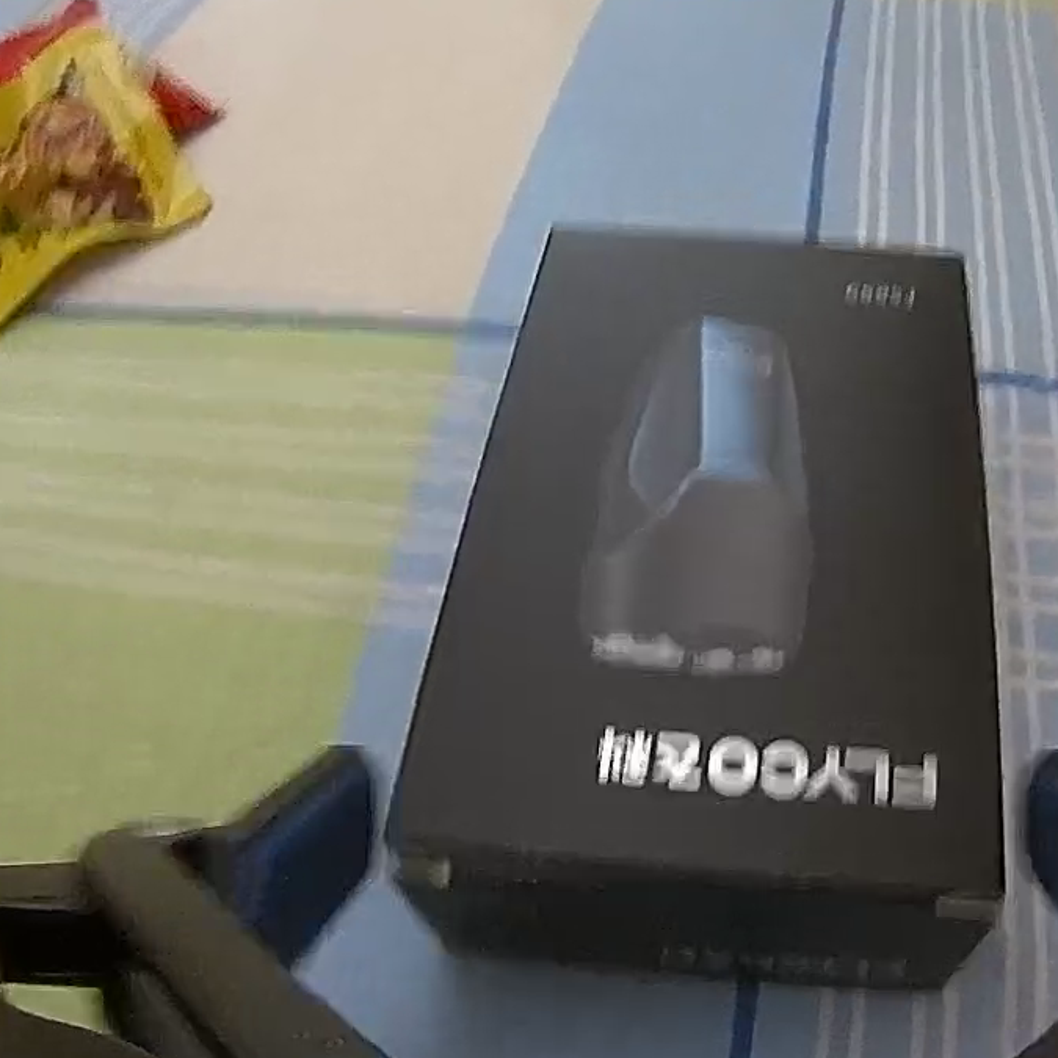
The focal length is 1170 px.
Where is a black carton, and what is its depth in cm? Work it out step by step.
Position in the image: (707, 704)
Edge pixels: (448, 584), (992, 627)
Apparent span = sqrt((992 - 448)**2 + (627 - 584)**2) = 546 px
Real span ~ 7.1 cm
Distance = focal length * real span / apparent span = 1170 * 7.1 / 546 = 15.2 cm
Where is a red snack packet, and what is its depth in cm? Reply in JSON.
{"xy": [185, 110], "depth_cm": 31.3}
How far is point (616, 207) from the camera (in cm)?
29.6
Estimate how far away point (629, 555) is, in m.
0.15
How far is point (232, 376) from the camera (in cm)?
25.7
